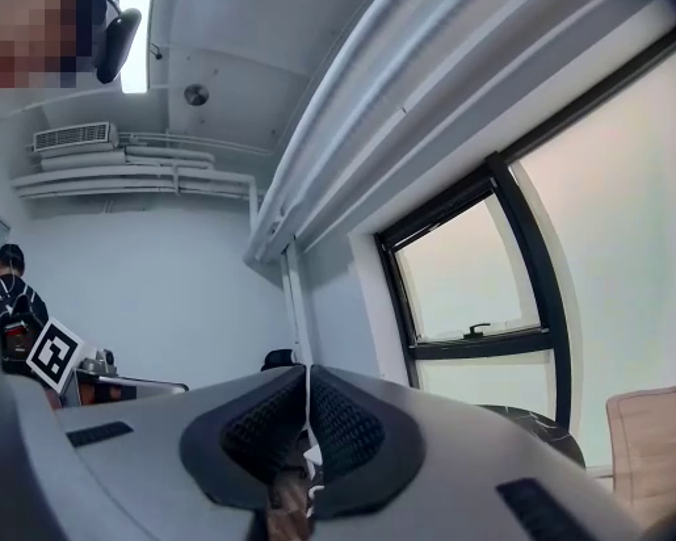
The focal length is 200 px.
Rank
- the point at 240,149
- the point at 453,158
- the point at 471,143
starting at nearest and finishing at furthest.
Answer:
the point at 471,143 → the point at 453,158 → the point at 240,149

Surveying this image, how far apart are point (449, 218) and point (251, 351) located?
1963 mm

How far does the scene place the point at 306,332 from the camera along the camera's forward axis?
5.508ft

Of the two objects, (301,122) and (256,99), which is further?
(256,99)

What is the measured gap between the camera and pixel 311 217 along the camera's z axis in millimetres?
1591

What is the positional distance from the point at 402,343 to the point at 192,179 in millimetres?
2423

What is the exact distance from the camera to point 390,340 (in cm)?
130.1

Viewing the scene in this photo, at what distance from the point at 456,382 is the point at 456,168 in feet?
4.064

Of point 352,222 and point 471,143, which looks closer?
point 471,143

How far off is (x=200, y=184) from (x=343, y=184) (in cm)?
152.9

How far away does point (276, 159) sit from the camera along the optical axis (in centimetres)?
222.6

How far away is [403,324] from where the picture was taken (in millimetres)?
1376

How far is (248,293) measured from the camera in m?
1.934

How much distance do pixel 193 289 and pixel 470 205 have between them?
228.0 cm

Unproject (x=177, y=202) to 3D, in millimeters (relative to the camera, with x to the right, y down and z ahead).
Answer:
(-1788, -785, 1768)

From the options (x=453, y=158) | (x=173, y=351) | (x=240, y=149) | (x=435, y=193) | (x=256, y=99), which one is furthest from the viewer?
(x=240, y=149)

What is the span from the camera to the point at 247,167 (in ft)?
7.055

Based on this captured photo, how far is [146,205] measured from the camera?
5.074 ft

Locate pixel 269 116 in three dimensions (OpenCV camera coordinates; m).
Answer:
(-0.687, -1.671, 1.750)

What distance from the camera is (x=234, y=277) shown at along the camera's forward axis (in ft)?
6.230

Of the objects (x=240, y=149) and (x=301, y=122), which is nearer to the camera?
(x=301, y=122)

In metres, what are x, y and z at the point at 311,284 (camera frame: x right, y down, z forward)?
(-0.257, 0.137, 1.950)

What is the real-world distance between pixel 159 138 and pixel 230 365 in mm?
2399
